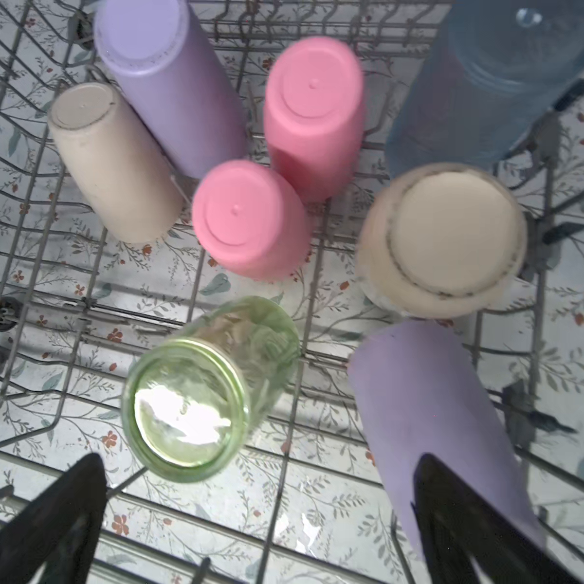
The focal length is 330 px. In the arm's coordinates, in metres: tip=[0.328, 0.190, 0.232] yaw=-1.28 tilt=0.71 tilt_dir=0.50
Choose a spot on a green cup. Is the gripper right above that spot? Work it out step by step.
Green cup: at (204, 388)
Going straight down, the gripper lands at: (297, 398)
Gap right in the image ≈ -0.031 m
Gap up in the image ≈ 0.019 m
Image right, in the arm's axes = (cos(yaw), sin(yaw)) = (cos(-1.28), sin(-1.28)) = (0.287, -0.958)
Image up, in the arm's axes = (-sin(yaw), cos(yaw)) = (0.958, 0.287)
Move = gap right × image right + gap up × image up = -0.031 × (0.287, -0.958) + 0.019 × (0.958, 0.287) = (0.009, 0.035) m
Target = tip + move = (0.328, 0.190) + (0.009, 0.035) = (0.337, 0.225) m
Length of the move = √(0.009² + 0.035²) = 0.036 m
Lined up (within 0.02 m)? 0.036 ≥ 0.02, so no
